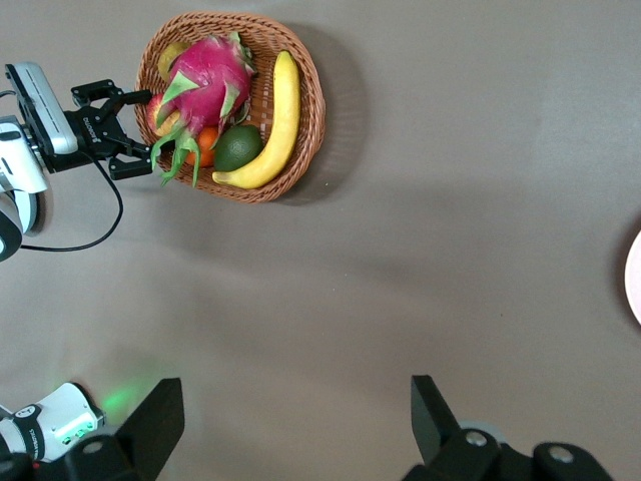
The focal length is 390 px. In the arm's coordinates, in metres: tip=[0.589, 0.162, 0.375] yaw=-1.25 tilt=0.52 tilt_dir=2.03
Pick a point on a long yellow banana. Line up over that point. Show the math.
Long yellow banana: at (254, 174)
Where the gripper would land: (458, 240)
Gap right in the picture ≈ -0.257 m
Gap up in the picture ≈ 0.082 m
Picture right, in the arm's axes = (cos(yaw), sin(yaw)) = (cos(-1.25), sin(-1.25)) = (0.315, -0.949)
Picture up, in the arm's axes = (-sin(yaw), cos(yaw)) = (0.949, 0.315)
Move = gap right × picture right + gap up × picture up = -0.257 × (0.315, -0.949) + 0.082 × (0.949, 0.315) = (-0.003, 0.270) m
New position = tip + move = (0.589, 0.162) + (-0.003, 0.270) = (0.586, 0.432) m
Distance to move = √((-0.003)² + 0.270²) = 0.270 m
Already lined up (within 0.02 m)? 0.270 ≥ 0.02, so no
